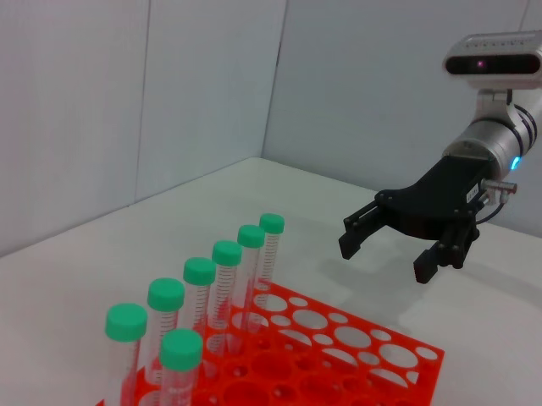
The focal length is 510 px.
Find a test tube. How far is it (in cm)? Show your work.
Pixel: (181, 348)
Endpoints: (163, 367), (196, 367)
Apparent size = 196 − 163 = 33 px
Physical size ≈ 1.6 cm
Depth = focal length × physical size / apparent size = 510 × 1.6 / 33 = 24.7 cm
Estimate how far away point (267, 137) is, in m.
1.012
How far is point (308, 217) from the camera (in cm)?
76.4
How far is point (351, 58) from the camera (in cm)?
89.7
